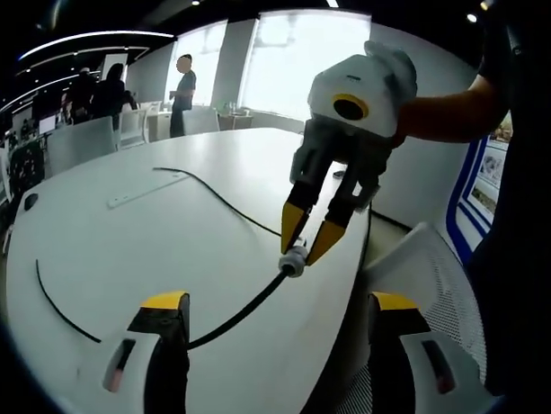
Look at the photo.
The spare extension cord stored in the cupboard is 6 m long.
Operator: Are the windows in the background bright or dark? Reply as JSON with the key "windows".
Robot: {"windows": "bright"}
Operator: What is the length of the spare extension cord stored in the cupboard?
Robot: The spare extension cord is 6 m long.
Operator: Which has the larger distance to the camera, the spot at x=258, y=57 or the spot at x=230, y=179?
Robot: The spot at x=258, y=57
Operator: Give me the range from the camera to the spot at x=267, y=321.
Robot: 0.8 ft
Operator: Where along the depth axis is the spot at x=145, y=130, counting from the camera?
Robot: 7.1 ft
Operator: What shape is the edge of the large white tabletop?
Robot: The edge of the large white tabletop is curved and rounded.
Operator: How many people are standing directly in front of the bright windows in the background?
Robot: One person is standing in front of the bright windows.
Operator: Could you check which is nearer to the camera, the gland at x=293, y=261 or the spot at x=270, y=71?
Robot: The gland at x=293, y=261
